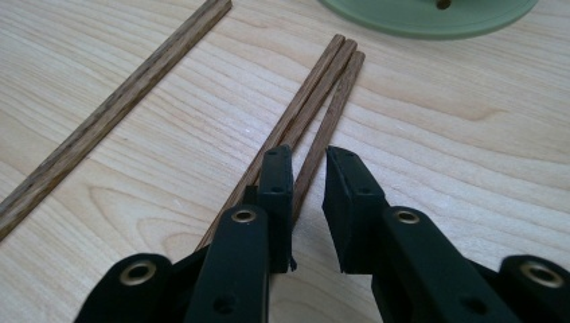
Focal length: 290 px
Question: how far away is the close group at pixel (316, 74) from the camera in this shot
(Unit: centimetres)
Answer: 15.2

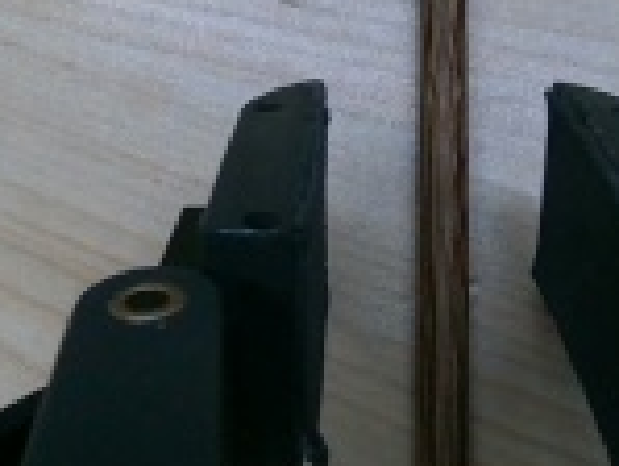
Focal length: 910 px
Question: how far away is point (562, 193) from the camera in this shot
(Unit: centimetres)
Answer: 8.9

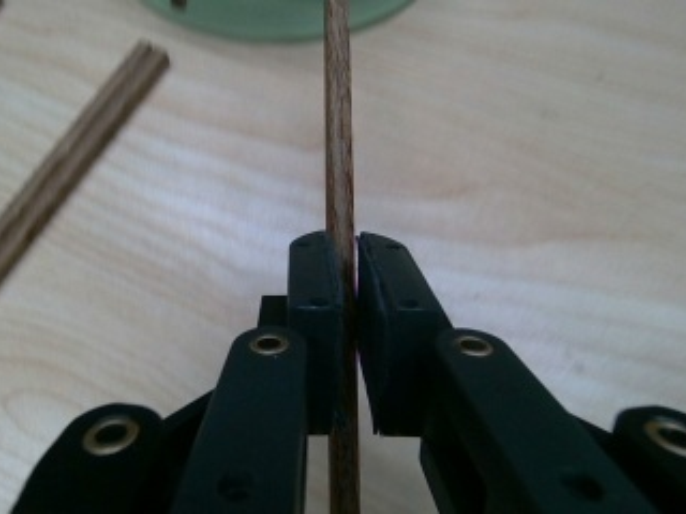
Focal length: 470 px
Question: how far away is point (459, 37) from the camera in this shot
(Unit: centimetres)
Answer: 20.5

